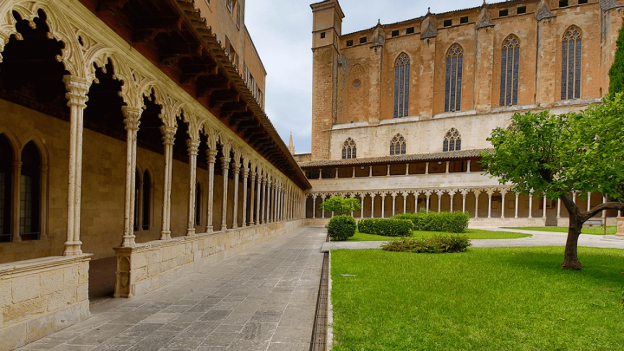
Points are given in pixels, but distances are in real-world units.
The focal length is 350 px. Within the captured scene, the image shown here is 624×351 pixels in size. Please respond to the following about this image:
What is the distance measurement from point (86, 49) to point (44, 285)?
3238 millimetres

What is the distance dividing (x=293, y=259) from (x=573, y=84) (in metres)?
40.1

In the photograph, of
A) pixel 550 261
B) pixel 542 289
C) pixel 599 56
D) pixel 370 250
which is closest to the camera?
pixel 542 289

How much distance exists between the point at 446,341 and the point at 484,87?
4094cm

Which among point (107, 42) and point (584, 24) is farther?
point (584, 24)

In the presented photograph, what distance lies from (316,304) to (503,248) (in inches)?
375

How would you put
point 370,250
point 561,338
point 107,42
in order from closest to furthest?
point 561,338 → point 107,42 → point 370,250

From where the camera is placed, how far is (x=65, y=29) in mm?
4605

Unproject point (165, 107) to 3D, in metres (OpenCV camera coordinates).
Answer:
(-3.14, -1.45, 7.45)

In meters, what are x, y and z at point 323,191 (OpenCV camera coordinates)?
(1.33, 1.78, 39.66)

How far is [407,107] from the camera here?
43.9 metres

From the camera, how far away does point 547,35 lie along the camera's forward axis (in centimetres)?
3738

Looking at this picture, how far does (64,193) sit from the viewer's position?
8.32m

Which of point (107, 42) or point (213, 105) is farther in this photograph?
point (213, 105)

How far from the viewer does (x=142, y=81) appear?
6.51 m

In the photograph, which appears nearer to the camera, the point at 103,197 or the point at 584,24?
the point at 103,197

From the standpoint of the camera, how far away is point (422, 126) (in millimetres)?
41562

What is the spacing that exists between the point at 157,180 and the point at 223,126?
3681 millimetres

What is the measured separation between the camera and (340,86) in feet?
157

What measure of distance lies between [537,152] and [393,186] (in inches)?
1109

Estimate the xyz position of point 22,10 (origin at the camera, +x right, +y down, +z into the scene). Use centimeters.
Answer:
(-326, -185, 391)

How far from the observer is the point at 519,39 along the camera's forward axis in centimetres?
3912

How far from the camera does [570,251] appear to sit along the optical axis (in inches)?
331
